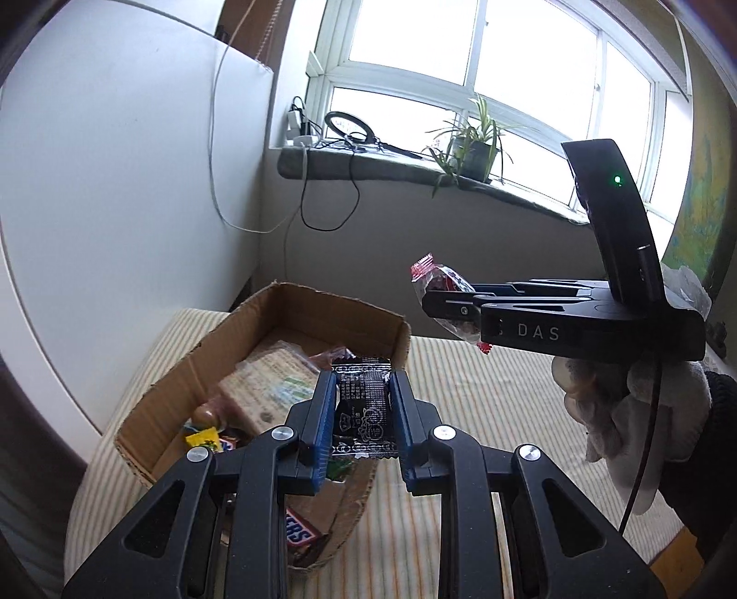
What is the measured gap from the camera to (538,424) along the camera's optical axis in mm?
278

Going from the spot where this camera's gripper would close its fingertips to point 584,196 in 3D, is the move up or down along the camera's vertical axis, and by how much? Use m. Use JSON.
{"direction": "up", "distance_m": 0.084}

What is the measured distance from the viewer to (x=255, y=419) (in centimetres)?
20.0

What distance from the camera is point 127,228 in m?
0.210

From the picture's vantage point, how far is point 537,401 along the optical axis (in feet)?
1.018

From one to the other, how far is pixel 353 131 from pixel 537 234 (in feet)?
3.015

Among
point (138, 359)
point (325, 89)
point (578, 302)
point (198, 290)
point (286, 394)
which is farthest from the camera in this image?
point (325, 89)

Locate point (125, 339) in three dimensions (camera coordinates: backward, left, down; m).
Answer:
(-0.229, 0.262, 0.037)

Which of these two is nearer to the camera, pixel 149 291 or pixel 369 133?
pixel 149 291

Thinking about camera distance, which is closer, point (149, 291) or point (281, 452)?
point (281, 452)

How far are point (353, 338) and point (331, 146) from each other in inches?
22.51

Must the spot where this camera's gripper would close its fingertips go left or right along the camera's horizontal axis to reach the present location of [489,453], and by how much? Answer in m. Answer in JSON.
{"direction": "right", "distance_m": 0.037}

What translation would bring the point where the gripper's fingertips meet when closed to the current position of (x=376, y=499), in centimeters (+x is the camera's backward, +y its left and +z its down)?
(-6.2, -1.1, 12.3)

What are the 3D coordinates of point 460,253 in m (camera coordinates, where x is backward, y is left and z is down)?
(-0.731, -0.263, -0.142)

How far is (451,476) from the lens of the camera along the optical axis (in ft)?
0.198

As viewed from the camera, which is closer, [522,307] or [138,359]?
[522,307]

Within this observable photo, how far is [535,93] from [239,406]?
186.7 centimetres

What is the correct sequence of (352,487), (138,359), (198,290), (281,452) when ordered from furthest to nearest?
1. (198,290)
2. (138,359)
3. (352,487)
4. (281,452)

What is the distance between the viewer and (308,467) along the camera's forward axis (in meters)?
0.069

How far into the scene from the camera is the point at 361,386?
11.8cm

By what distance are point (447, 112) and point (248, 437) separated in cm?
153.9

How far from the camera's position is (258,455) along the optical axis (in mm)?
66

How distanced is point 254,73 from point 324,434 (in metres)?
0.612

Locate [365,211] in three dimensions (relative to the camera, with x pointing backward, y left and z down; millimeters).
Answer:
(-670, -5, -233)

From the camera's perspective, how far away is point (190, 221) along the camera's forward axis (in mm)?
346

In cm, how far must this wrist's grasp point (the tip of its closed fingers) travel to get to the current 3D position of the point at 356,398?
1.7

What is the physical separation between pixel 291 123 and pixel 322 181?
228 mm
